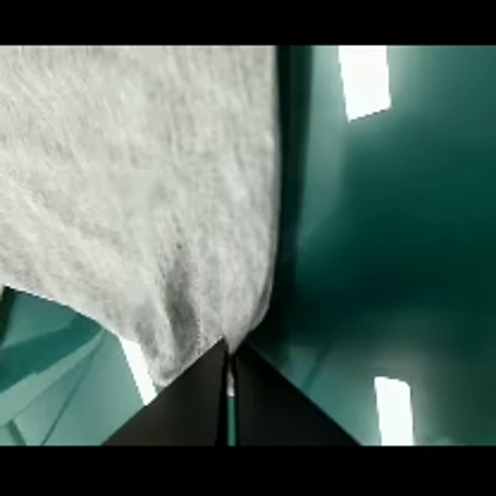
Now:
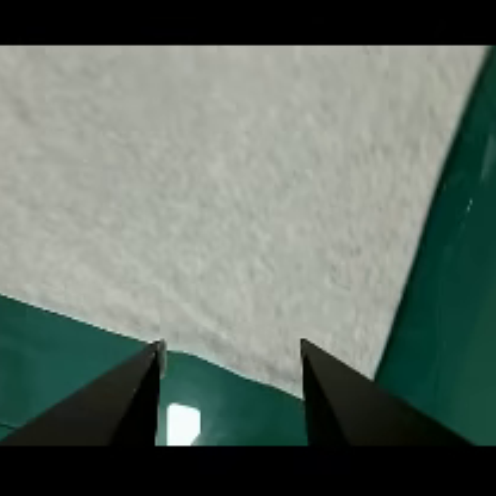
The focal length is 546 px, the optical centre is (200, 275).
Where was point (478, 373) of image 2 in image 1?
out of view
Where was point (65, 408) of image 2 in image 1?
on the gripper
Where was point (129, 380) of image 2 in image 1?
on the gripper
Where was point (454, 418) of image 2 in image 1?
out of view
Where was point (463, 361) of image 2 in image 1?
out of view
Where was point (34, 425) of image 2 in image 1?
on the gripper
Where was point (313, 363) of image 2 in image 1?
on the gripper
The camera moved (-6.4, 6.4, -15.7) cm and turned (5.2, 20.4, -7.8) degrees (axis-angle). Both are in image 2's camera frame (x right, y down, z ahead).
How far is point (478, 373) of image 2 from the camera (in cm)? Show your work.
Match in image 1: out of view, so can't triangulate
Depth by eye ≈ 28.9 cm
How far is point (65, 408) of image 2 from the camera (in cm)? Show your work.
Match in image 1: it moves with the camera, so can't triangulate
Depth by eye ≈ 11.8 cm
